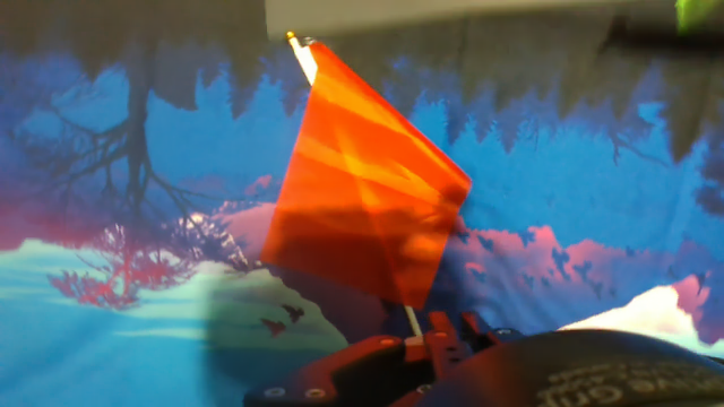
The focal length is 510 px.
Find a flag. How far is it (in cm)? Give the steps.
Location: (376, 188)
Endpoints: (339, 281), (393, 107)
Span in the image = sqrt((393 - 339)^2 + (281 - 107)^2) = 182 px
True span ≈ 14.7 cm
Depth = focal length * true span / span in the image = 510 * 14.7 / 182 = 41.2 cm
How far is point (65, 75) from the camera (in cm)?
37.5
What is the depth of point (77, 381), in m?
0.41
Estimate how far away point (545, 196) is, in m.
0.43
